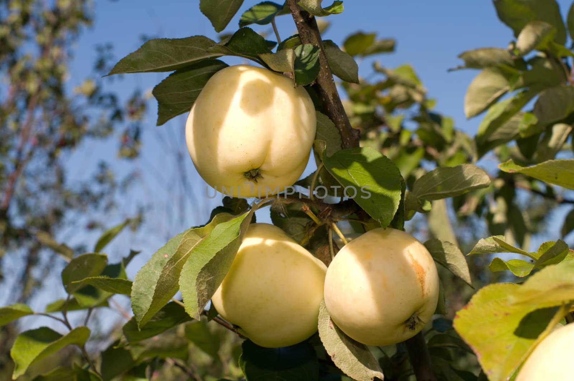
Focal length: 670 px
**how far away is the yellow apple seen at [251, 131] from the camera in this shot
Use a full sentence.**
The distance between the camera and the yellow apple seen at [251, 131] comes out to 34.1 centimetres.

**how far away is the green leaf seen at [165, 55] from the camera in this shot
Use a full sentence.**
The distance between the camera and the green leaf seen at [165, 55] comes out to 37.1 centimetres.

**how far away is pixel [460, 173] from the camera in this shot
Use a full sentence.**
The distance between the camera and pixel [460, 173] comes out to 40.2 centimetres.

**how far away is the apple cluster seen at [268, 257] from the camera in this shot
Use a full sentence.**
The distance between the camera and the apple cluster seen at [268, 257] comes out to 35.7 centimetres.

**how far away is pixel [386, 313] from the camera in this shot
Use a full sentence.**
The distance between the camera and pixel [386, 313] comes out to 32.9 centimetres.

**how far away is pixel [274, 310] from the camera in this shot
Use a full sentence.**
The distance between the camera and pixel [274, 310] comes out to 35.2 centimetres.

